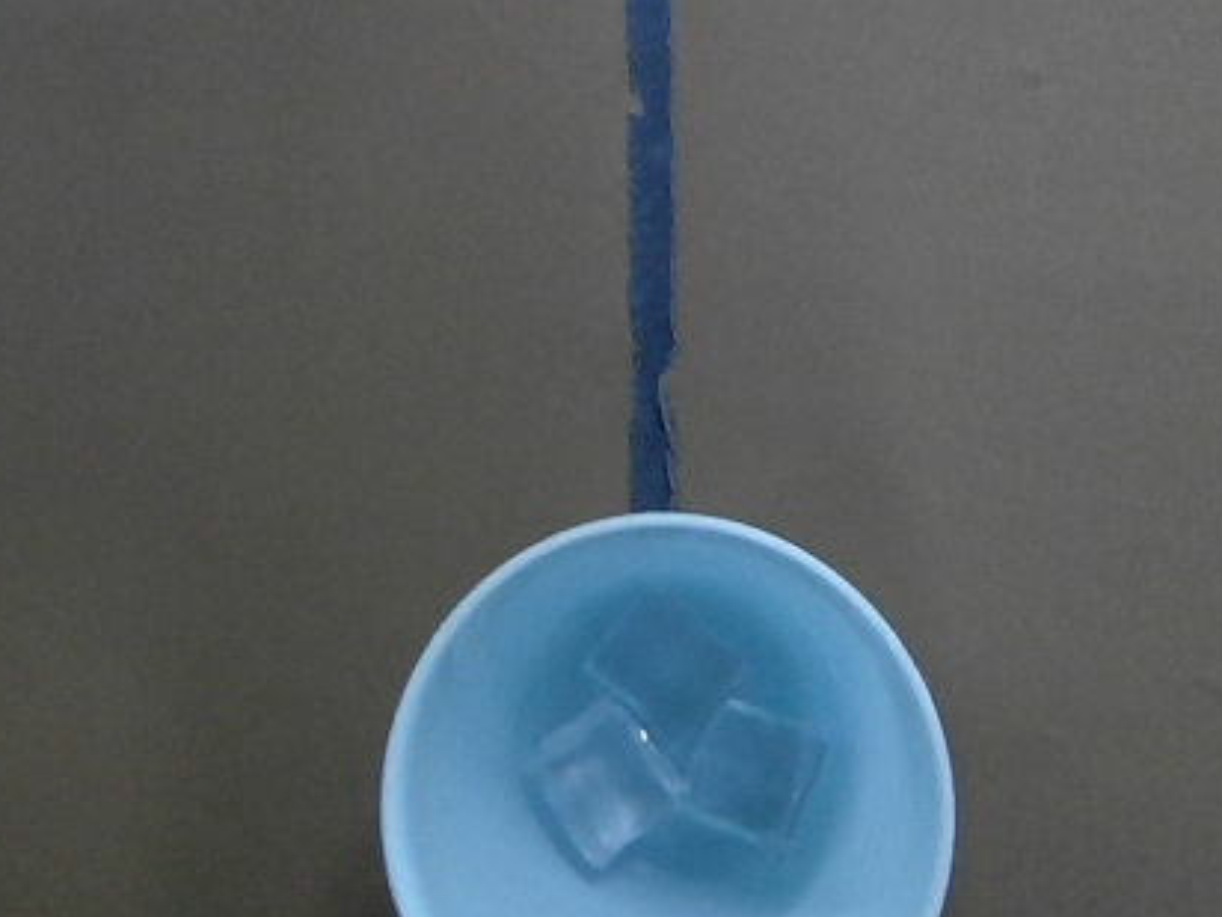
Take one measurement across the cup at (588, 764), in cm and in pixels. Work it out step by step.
Physical size ≈ 7.7 cm
Edges: (384, 764), (950, 764)
Size in the image = 950 - 384 = 566 px
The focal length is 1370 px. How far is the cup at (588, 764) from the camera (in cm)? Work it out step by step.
Depth = focal length · physical size / size in the image = 1370 · 7.7 / 566 = 18.6 cm
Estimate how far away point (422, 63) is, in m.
0.292
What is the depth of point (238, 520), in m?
0.278
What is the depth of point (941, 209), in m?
0.280
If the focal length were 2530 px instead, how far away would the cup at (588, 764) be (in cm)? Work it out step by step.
Depth = focal length · physical size / size in the image = 2530 · 7.7 / 566 = 34.4 cm
